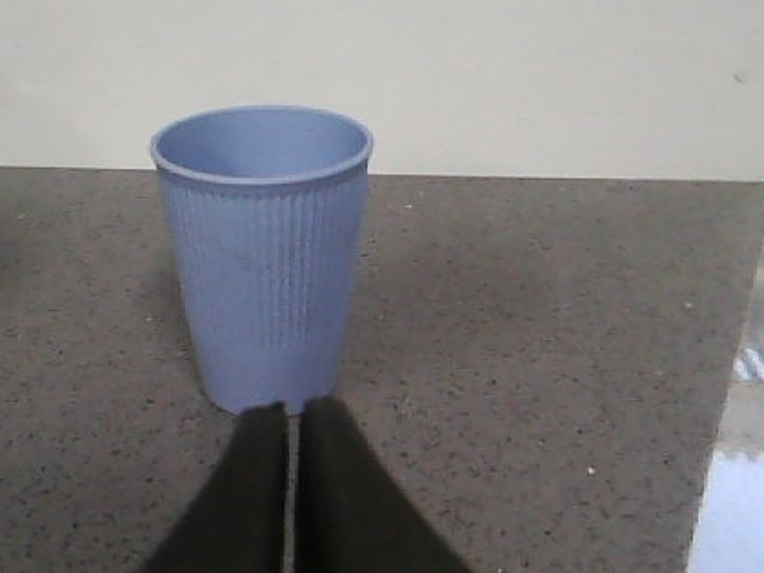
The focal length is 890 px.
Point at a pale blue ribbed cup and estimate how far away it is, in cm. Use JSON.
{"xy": [264, 182], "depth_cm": 29.2}
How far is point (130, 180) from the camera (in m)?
0.573
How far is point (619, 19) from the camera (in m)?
0.523
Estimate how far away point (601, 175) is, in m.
0.567
